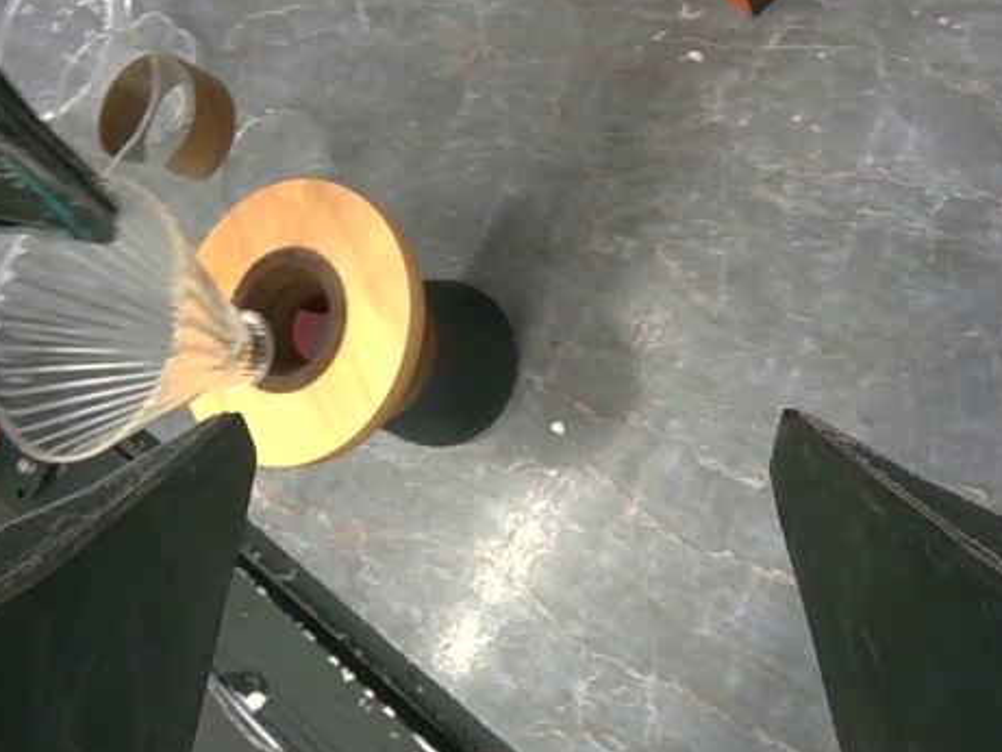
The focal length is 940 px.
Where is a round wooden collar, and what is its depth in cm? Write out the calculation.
Pixel: (305, 246)
Edges: (306, 463), (315, 180)
Span in the image = sqrt((315 - 306)^2 + (463 - 180)^2) = 283 px
Physical span ≈ 11.7 cm
Depth = focal length * physical span / span in the image = 940 * 11.7 / 283 = 38.9 cm
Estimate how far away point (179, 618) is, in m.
0.117
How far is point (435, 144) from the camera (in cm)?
54.1
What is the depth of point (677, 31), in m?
0.489
